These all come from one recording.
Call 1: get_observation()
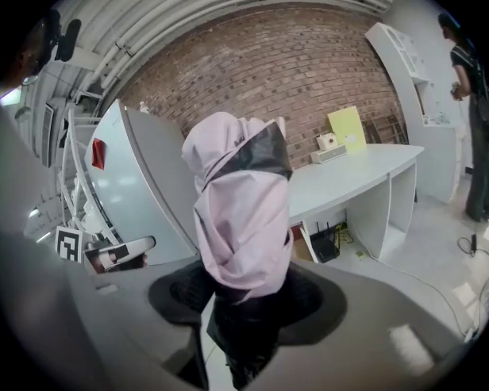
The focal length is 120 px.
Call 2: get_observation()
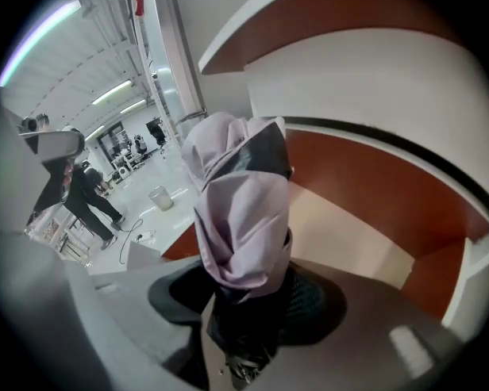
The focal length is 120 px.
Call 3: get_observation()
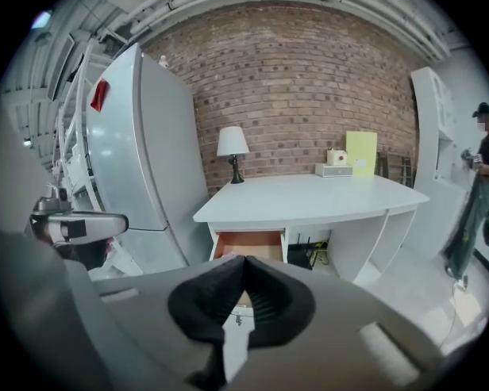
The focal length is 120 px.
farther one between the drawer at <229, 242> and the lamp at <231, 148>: The lamp.
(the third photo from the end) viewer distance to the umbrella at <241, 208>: 7.0 centimeters.
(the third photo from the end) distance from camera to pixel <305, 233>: 48.0 centimeters.
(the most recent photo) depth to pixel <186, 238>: 61.3 centimeters.
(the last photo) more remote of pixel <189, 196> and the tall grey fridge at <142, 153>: Pixel <189, 196>.
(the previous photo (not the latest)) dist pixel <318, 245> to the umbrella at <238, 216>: 16.0 centimeters.
